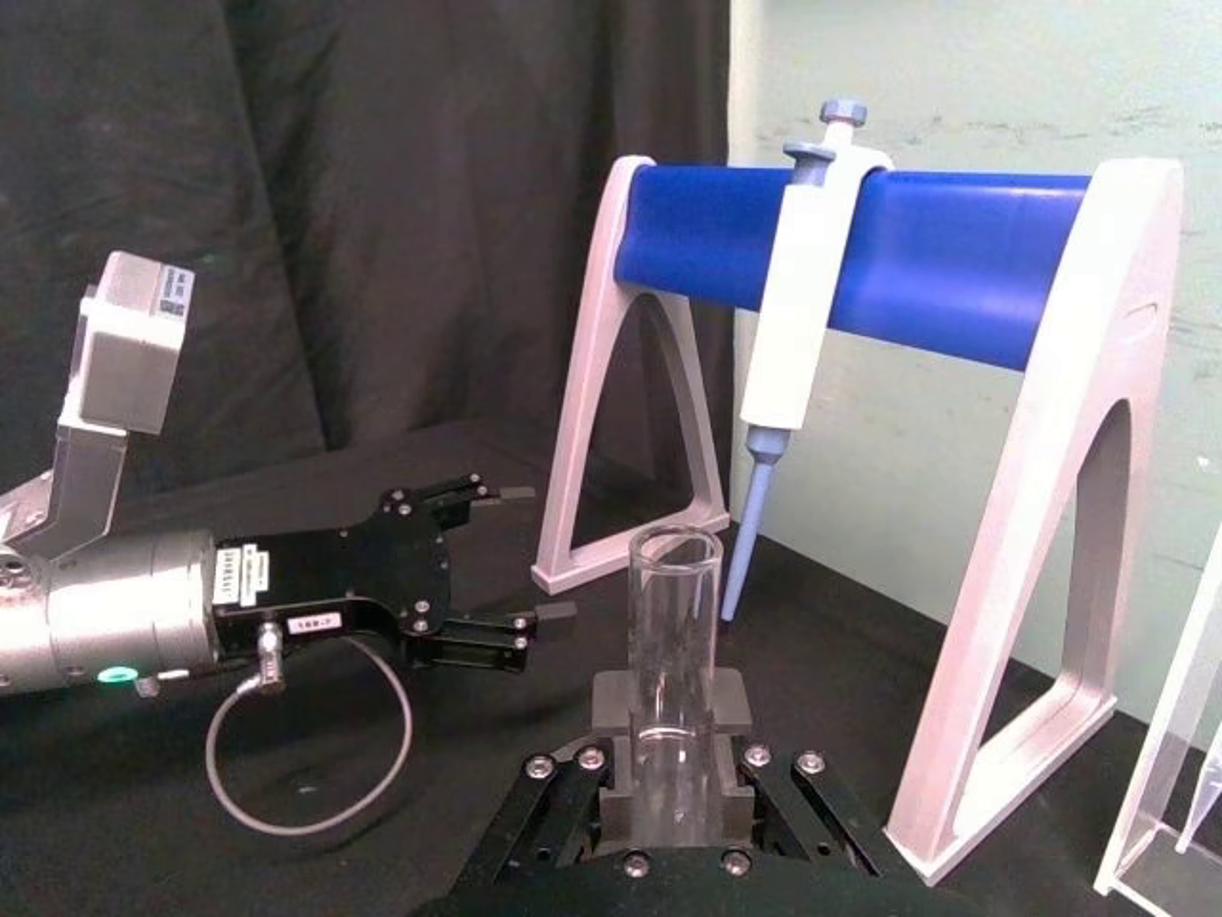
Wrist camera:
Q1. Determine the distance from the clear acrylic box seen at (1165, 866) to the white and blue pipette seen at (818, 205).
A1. about 30.2 centimeters

